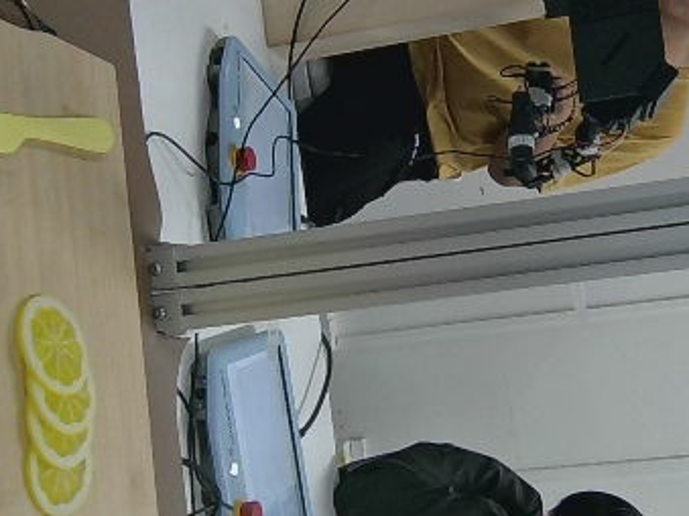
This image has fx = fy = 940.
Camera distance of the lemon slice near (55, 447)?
around 20.5 in
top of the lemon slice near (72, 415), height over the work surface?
around 1.2 in
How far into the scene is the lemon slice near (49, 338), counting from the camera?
around 20.9 in
